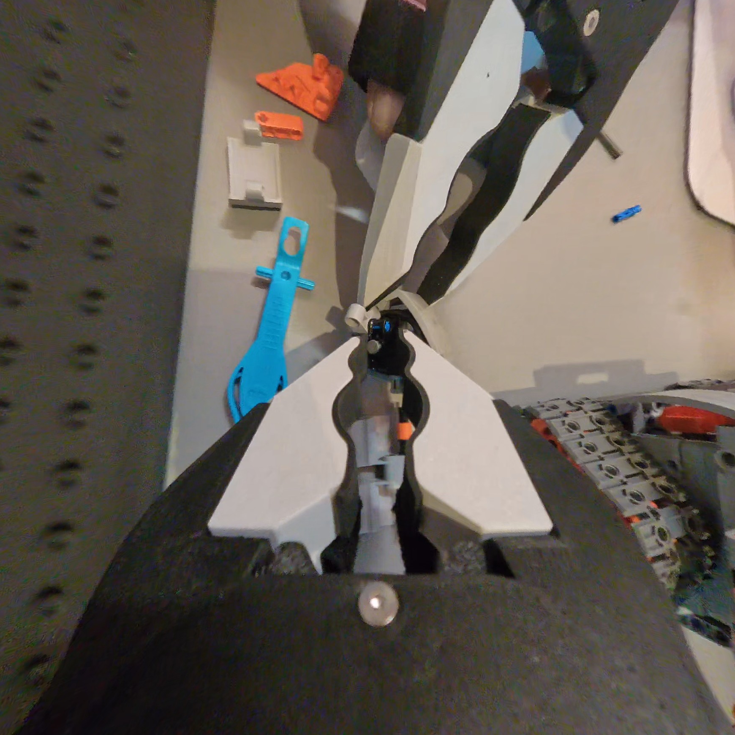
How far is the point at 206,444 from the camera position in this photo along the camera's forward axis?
159 mm

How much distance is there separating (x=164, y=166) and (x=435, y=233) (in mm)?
134

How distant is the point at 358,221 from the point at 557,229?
0.135m

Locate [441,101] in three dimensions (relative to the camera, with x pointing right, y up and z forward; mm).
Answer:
(22, 79, 100)

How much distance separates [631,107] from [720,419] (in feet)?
0.818

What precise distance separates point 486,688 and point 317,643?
0.022 metres

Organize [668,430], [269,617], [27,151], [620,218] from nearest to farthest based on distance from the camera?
1. [269,617]
2. [27,151]
3. [668,430]
4. [620,218]

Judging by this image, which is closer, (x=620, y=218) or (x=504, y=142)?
(x=504, y=142)

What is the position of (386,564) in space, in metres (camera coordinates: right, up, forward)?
(0.010, -0.100, 0.172)

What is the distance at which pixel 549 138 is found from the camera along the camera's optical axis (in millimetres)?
128

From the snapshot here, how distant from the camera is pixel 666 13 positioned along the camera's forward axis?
0.372 feet

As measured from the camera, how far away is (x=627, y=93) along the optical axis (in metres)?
0.248

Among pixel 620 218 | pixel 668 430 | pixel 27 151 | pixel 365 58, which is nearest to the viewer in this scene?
pixel 365 58

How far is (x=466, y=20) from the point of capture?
3.55 inches

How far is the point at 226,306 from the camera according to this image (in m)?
0.167

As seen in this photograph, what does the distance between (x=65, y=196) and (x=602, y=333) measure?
0.289 meters

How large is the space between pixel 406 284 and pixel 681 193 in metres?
0.247

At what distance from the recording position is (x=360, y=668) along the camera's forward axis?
0.043 meters

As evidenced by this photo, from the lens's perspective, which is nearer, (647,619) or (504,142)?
(647,619)

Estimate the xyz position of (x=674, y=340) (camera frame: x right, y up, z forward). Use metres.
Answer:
(0.221, 0.020, 0.234)

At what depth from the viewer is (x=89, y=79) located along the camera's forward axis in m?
0.144

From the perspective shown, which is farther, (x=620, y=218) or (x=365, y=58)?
(x=620, y=218)

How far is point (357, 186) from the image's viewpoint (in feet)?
0.621
